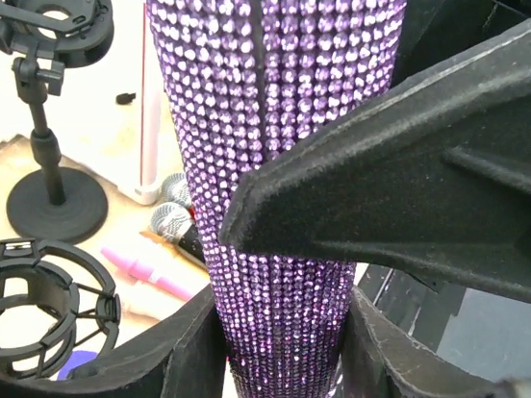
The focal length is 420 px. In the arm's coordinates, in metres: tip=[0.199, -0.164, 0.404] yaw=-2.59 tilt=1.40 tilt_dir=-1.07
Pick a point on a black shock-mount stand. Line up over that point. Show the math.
Black shock-mount stand: pixel (1, 306)
Spot straight below the gripper: (287, 289)
Gap right in the image ≈ -0.124 m
Gap up in the image ≈ 0.019 m (measured in the arm's xy plane; from this camera angle, the point appears below the landing spot)
Image right, in the arm's axes = (cos(yaw), sin(yaw)) = (cos(-2.59), sin(-2.59)) = (-0.852, -0.524)
Image up, in the arm's axes = (-sin(yaw), cos(yaw)) = (0.524, -0.852)
Move = gap right × image right + gap up × image up = -0.124 × (-0.852, -0.524) + 0.019 × (0.524, -0.852) = (0.116, 0.049) m
Goal = tip + move = (0.199, -0.164) + (0.116, 0.049) = (0.315, -0.115) m
Length of the move = √(0.116² + 0.049²) = 0.126 m
Lined up before the move (within 0.02 m)? 0.126 ≥ 0.02, so no
